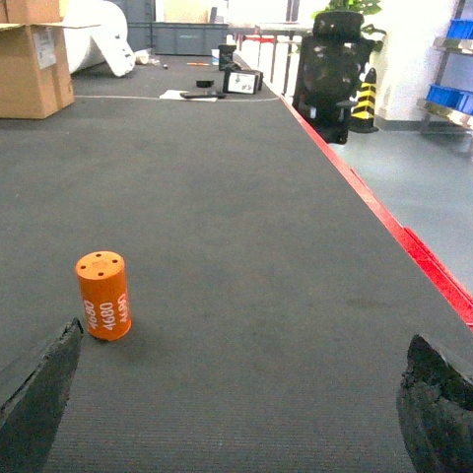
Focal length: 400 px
Let me know the depth of the orange cap at (105,297). Answer: 0.362 m
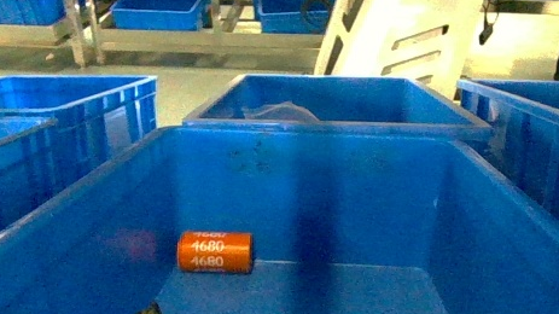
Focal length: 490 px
Let me know the depth of the orange cap at (215,253). Answer: 0.520 m
